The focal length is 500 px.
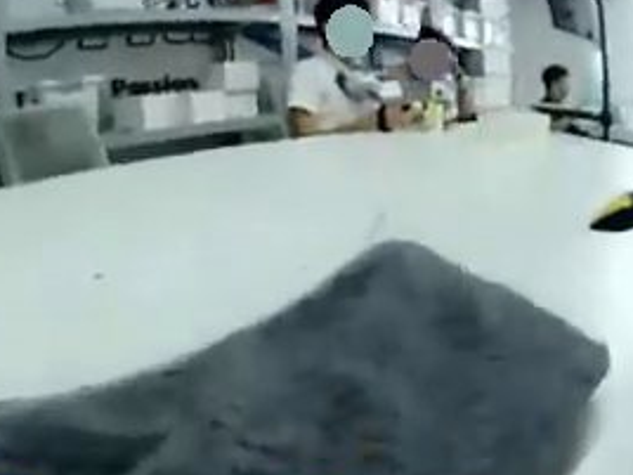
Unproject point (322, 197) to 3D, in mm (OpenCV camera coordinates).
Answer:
(9, -55, 690)

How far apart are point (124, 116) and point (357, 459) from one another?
240.1cm

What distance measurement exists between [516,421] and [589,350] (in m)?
0.082

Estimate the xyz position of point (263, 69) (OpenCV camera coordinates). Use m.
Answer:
(-0.267, -0.954, 2.702)

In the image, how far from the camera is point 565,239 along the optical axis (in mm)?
536

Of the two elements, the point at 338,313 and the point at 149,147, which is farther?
the point at 149,147

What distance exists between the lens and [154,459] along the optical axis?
0.166 metres

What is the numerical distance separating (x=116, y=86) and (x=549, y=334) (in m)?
2.721

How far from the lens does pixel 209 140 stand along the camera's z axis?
9.320ft

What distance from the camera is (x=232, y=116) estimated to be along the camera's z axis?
7.971 feet

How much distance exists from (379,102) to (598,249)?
45.48 inches

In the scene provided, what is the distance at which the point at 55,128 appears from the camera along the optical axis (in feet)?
4.157

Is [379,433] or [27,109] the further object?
[27,109]

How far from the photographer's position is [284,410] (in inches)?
7.79

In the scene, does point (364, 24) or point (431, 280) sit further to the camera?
point (364, 24)

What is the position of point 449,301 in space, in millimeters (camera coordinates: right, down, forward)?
(77, 34, 274)

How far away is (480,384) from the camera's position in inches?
8.57

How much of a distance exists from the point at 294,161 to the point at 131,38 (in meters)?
2.074

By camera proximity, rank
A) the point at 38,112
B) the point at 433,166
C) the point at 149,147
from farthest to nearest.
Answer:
the point at 149,147 → the point at 38,112 → the point at 433,166

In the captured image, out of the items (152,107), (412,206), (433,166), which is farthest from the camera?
(152,107)

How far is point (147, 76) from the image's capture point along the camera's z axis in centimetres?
263.3

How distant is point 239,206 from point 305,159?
14.43 inches

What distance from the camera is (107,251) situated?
477mm
